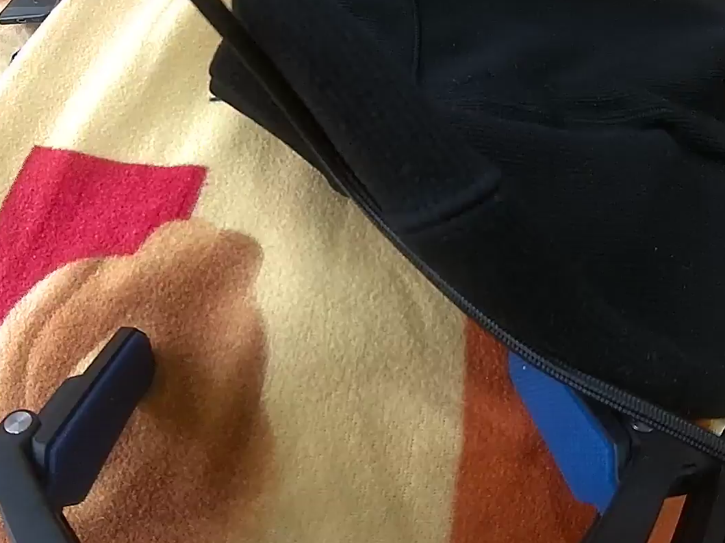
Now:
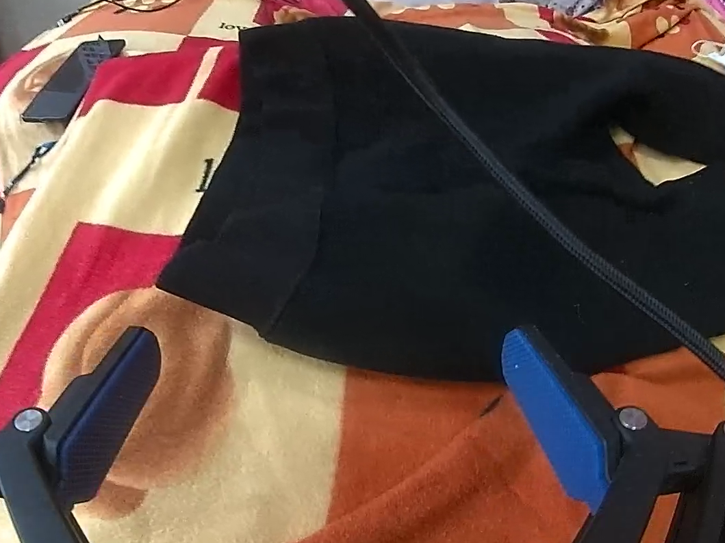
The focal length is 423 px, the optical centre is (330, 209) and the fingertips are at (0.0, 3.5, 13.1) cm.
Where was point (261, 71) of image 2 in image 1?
out of view
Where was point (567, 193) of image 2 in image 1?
[704, 157]
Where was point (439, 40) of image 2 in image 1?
out of view
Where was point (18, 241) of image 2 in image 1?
out of view
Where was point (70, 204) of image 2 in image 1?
[26, 121]
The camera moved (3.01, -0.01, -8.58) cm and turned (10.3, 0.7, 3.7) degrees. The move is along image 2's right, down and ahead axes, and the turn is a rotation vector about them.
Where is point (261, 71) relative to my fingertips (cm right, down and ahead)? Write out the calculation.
Same point in image 1: out of view, so can't triangulate
Depth ≈ 28.6 cm
Right of the camera ≈ -4.9 cm
Down from the camera ≈ -9.8 cm
Offset = (right, down, depth) - fingertips = (-4.9, -9.8, 28.6) - (0.0, 3.5, 13.1) = (-4.9, -13.3, 15.5) cm
Between the fingers? no
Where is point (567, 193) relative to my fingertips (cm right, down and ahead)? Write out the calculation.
Same point in image 1: (704, 157)
Lens distortion: too large to triangulate
Depth ≈ 22.7 cm
Right of the camera ≈ 14.4 cm
Down from the camera ≈ -1.0 cm
Offset = (right, down, depth) - fingertips = (14.4, -1.0, 22.7) - (0.0, 3.5, 13.1) = (14.4, -4.5, 9.6) cm
Between the fingers? no
